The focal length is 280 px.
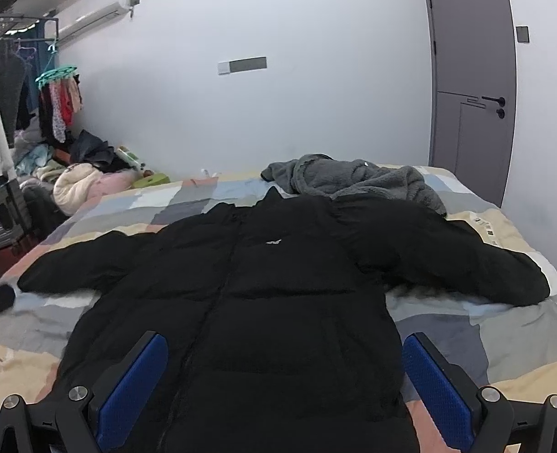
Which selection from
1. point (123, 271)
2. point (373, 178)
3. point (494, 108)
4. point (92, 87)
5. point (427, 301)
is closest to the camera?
point (427, 301)

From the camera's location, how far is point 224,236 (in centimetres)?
61.1

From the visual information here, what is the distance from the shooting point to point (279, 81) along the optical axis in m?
1.763

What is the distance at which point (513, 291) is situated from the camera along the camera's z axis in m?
0.381

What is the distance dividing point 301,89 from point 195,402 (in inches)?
76.13

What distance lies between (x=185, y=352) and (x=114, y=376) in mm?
291

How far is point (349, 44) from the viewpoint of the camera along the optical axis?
1610mm

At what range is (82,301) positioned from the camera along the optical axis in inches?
20.12

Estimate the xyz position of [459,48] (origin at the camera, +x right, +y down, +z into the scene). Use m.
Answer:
(1.121, -1.163, 1.223)

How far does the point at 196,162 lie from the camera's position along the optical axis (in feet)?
6.683

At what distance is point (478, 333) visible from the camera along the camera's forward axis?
0.353 meters

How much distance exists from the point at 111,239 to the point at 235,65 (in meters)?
1.600

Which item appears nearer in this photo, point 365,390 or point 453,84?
point 365,390

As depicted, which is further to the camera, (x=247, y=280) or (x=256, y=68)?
(x=256, y=68)

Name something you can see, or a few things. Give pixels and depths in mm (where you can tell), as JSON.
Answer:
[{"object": "grey fleece garment", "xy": [354, 182]}, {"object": "grey door", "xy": [472, 76], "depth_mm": 1189}]

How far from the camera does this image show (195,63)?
1.687m

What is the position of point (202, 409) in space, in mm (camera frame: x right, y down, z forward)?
(-83, 194, 245)

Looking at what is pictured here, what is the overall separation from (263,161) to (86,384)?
190.5 centimetres
